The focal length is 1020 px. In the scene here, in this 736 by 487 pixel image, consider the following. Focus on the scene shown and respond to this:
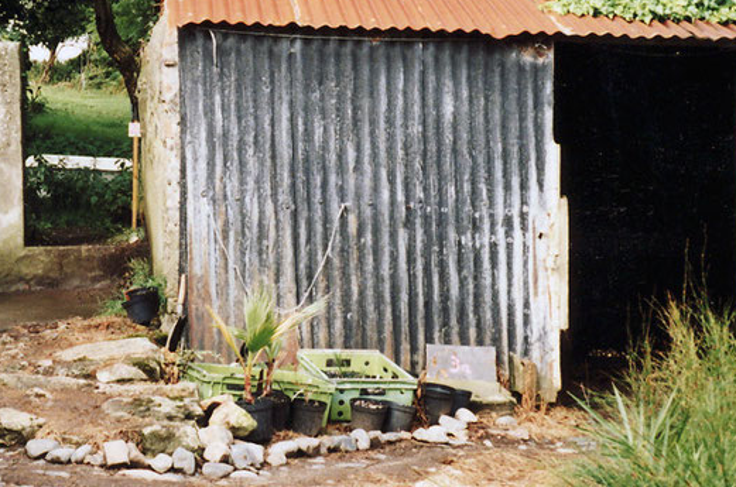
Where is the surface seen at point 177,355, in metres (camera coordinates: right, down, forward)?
(-1.43, 0.84, 7.63)

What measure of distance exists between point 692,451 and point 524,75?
478 centimetres

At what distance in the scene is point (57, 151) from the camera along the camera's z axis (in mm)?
16931

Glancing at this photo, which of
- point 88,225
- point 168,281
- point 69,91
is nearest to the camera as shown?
point 168,281

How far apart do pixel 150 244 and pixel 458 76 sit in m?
4.71

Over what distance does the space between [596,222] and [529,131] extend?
12.5 ft

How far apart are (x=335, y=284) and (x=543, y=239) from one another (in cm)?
164

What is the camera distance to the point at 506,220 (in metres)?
8.03

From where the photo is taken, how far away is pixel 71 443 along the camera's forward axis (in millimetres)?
5907

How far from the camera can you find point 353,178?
7.82 m

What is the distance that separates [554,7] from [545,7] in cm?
7

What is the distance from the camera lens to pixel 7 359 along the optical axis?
815 cm

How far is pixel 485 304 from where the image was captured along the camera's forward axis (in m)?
8.02

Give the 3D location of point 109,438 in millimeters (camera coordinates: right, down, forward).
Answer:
(-1521, 1149, 5959)

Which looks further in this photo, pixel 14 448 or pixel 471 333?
pixel 471 333

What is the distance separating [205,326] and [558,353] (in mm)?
2714

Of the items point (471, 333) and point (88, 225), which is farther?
point (88, 225)

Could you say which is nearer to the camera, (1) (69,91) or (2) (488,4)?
(2) (488,4)

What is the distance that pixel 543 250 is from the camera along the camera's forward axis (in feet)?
26.4

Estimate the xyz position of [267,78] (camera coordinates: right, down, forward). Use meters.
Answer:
(-0.75, -1.24, 7.59)

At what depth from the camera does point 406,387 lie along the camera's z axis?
6.99m

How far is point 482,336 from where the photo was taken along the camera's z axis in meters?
8.04

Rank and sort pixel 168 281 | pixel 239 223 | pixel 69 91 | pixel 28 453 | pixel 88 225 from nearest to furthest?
pixel 28 453 → pixel 239 223 → pixel 168 281 → pixel 88 225 → pixel 69 91
